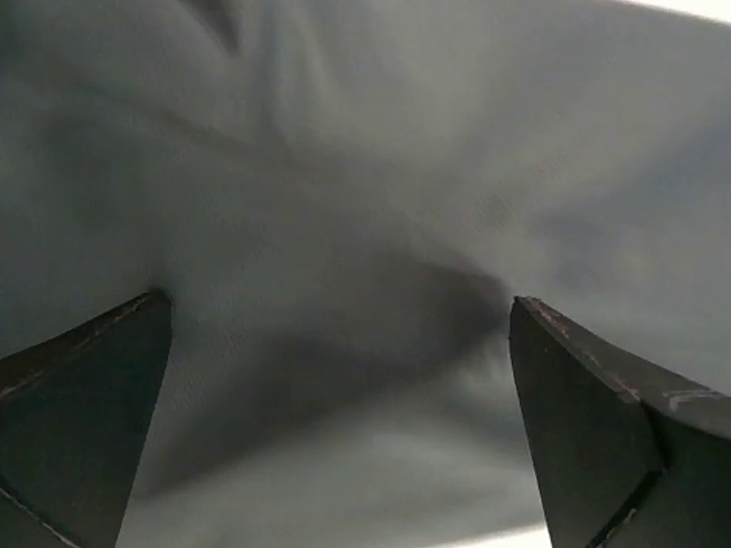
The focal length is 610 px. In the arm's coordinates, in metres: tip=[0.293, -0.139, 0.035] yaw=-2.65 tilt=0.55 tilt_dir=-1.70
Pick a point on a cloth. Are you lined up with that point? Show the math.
Cloth: pixel (341, 220)
Spot straight below the gripper: (311, 267)
Gap right in the picture ~ 0.009 m
Gap up in the picture ~ 0.012 m
Picture right, in the arm's axes = (cos(yaw), sin(yaw)) = (cos(-2.65), sin(-2.65)) = (-0.882, -0.472)
Picture up, in the arm's axes = (-sin(yaw), cos(yaw)) = (0.472, -0.882)
Move = gap right * picture right + gap up * picture up = 0.009 * (-0.882, -0.472) + 0.012 * (0.472, -0.882) = (-0.002, -0.015) m
Target = tip + move = (0.293, -0.139) + (-0.002, -0.015) = (0.291, -0.154) m
Length of the move = sqrt((-0.002)**2 + (-0.015)**2) = 0.015 m
Lined up (within 0.02 m)? 0.015 < 0.02, so yes
